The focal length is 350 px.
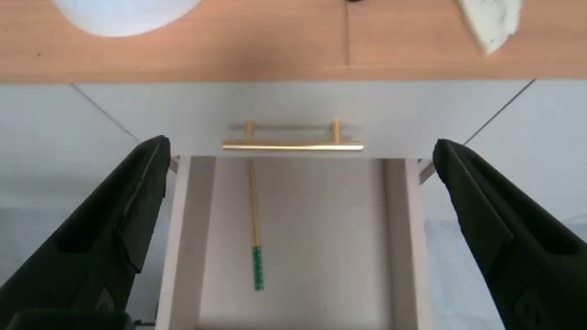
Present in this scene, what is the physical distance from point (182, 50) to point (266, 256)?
0.437 metres

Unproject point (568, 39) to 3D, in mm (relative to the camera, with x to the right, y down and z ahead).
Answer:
(172, -79, 224)

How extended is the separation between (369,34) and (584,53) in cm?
13.1

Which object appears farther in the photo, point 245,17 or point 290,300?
point 290,300

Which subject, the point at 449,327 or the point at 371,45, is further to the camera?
the point at 449,327

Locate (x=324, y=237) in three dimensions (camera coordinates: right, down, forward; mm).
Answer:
(52, 123, 603)

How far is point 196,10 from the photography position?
0.251 metres

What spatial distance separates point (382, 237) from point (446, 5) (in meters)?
0.427

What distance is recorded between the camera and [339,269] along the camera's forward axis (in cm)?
59.2

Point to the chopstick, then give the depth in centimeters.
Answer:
(255, 231), 61.4 centimeters

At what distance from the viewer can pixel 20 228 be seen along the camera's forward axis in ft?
3.275

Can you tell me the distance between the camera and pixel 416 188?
0.495 metres

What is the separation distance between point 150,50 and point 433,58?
0.192 metres

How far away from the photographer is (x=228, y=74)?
0.767ft

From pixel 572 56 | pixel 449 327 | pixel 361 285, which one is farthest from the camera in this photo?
pixel 449 327

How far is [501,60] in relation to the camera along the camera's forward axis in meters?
0.223

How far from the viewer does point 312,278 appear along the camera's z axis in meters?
0.593

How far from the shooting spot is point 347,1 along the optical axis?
0.798ft
